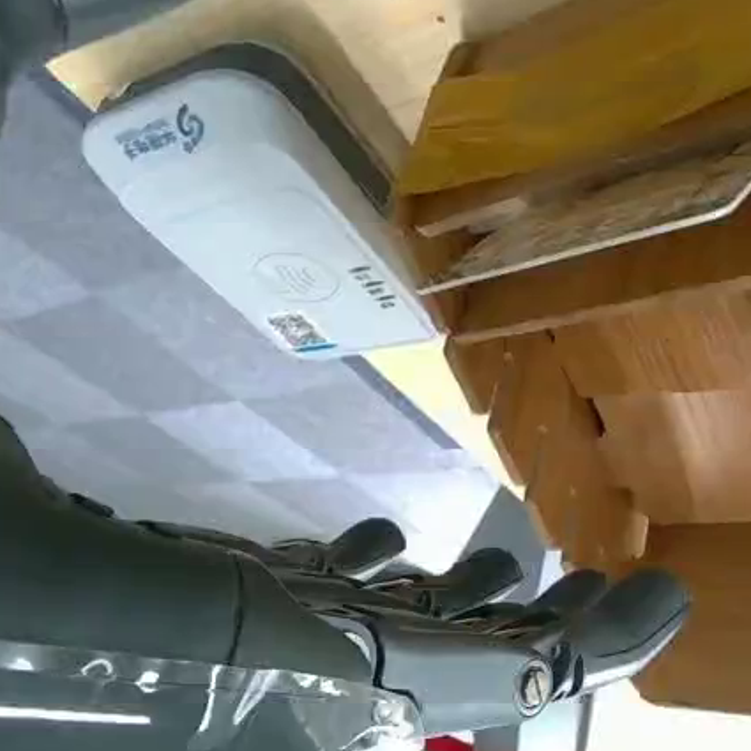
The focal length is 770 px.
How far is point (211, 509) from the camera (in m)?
3.341
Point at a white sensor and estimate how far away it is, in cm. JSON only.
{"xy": [246, 216], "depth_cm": 24.8}
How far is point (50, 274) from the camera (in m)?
1.883
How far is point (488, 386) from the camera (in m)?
0.208
